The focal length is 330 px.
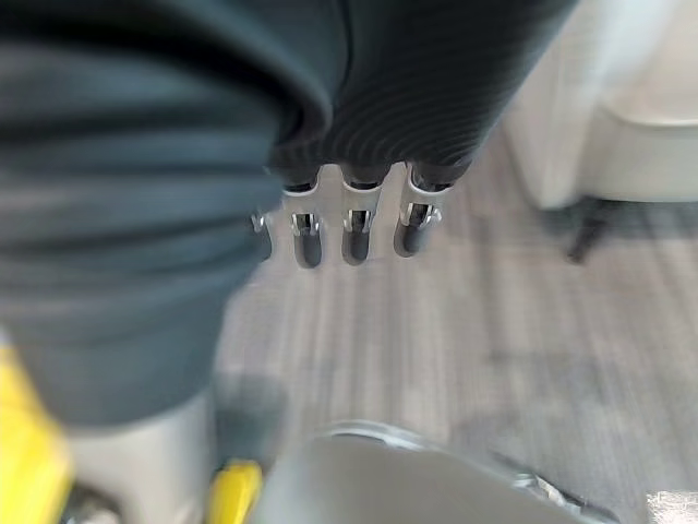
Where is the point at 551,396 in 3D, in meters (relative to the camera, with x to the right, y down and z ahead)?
(0.333, 0.190, 0.523)

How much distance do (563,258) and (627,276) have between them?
9.7 centimetres

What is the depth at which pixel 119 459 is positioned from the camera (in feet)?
0.64

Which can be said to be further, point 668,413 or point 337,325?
point 337,325

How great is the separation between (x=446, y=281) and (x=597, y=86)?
38.0cm

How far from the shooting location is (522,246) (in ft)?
2.12

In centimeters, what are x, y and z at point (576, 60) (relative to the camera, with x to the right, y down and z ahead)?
(31.3, -28.7, 43.3)

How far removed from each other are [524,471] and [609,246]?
407 millimetres

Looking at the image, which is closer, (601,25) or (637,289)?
(601,25)

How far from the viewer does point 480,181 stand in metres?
0.75

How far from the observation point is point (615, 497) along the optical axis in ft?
1.45

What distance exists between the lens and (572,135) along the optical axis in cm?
50.7

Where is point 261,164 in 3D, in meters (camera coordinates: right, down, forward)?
(-0.015, -0.022, 0.064)

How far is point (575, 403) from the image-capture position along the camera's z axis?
507 mm

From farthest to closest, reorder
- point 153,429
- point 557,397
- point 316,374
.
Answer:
point 316,374 > point 557,397 > point 153,429

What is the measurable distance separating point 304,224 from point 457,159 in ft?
0.26

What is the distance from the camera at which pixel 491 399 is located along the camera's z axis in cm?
55.6

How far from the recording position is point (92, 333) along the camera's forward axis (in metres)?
0.05

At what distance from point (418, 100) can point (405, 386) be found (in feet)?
2.02

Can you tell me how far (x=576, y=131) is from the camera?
497mm

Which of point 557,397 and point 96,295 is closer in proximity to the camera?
point 96,295

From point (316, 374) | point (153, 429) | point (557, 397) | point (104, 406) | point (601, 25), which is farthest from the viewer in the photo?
point (316, 374)

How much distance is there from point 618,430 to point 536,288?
24.2cm
